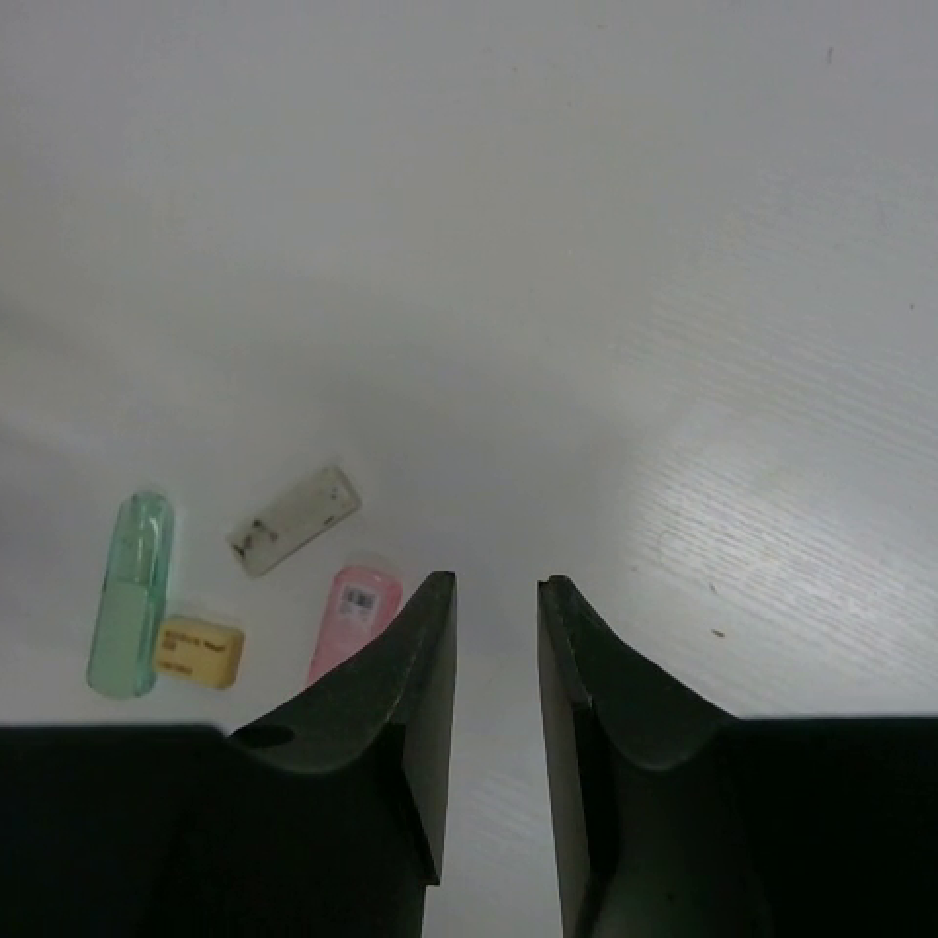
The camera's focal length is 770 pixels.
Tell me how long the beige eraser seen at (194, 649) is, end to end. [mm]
About 34 mm

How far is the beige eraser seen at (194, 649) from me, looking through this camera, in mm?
About 313 mm

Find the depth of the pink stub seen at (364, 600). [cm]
About 30.5 cm

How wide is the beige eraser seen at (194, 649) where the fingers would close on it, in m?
About 0.023 m

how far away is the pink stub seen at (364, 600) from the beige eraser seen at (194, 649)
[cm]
About 7.5 cm

